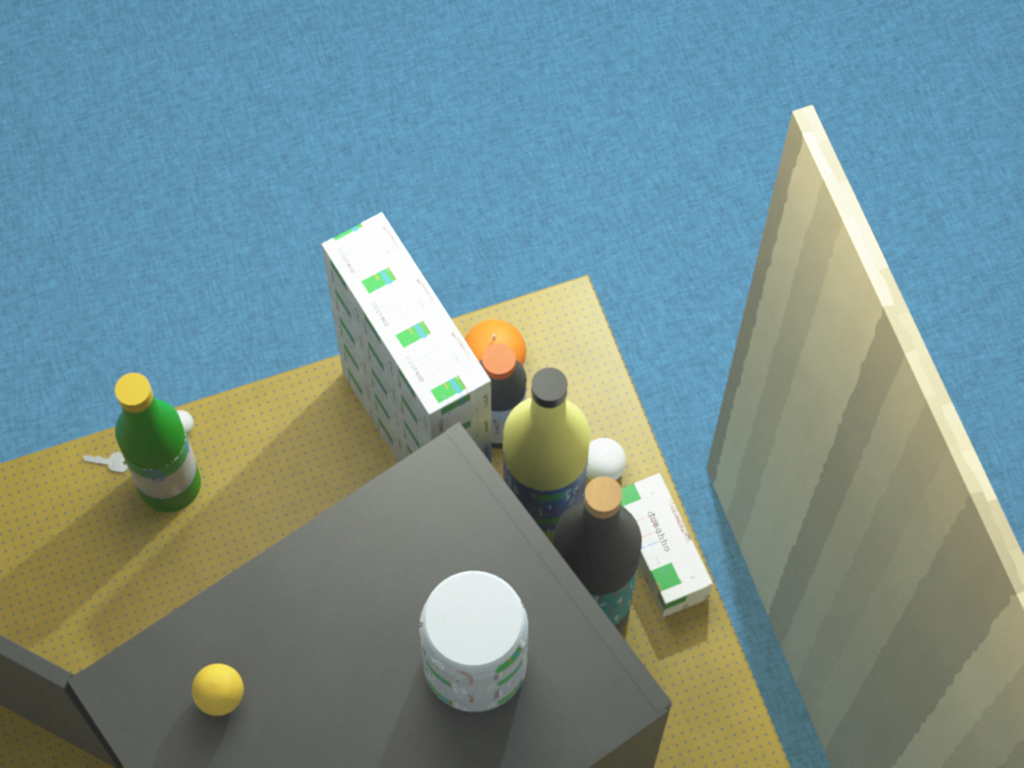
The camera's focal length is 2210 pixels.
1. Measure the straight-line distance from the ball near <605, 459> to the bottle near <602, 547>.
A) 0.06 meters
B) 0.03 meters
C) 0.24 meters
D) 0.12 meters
C)
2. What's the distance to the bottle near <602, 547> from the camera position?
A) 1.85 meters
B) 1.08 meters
A)
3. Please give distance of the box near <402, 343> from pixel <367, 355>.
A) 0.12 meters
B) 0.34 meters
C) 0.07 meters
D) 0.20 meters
A)
